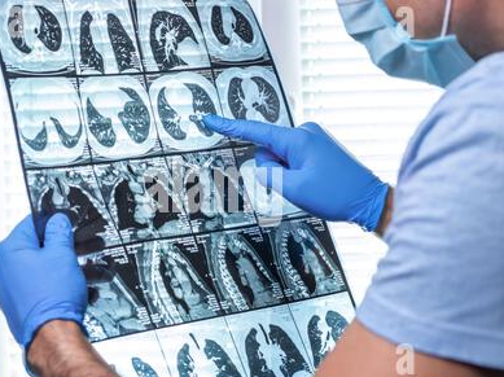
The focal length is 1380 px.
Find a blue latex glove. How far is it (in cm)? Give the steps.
Position in the image: (311, 170)
Opposite edges: (207, 115), (381, 211)
Size in pixels = √((381 − 207)² + (211 − 115)²) = 199 px
Real size ≈ 19.0 cm
Depth = focal length × real size / size in pixels = 1380 × 19.0 / 199 = 131.8 cm
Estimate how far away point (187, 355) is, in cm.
125.5
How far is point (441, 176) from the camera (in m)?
1.001
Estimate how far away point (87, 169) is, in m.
1.247
